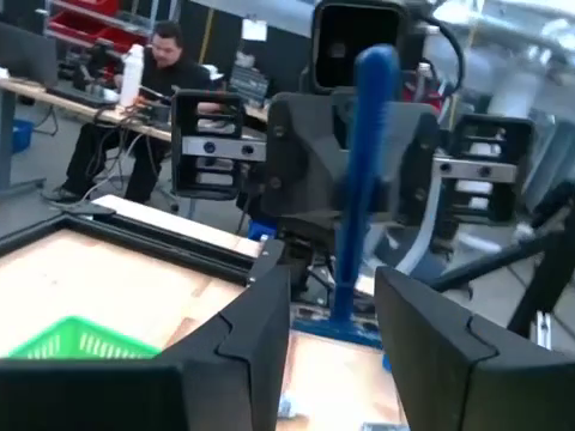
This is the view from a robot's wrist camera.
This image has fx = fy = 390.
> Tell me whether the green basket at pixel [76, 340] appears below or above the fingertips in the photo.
Below.
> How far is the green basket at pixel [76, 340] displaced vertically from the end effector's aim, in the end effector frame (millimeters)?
164 millimeters down.
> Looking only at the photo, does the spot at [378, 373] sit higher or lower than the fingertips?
Lower.
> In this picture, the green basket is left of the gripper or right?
Left.
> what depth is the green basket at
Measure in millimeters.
344 millimeters.
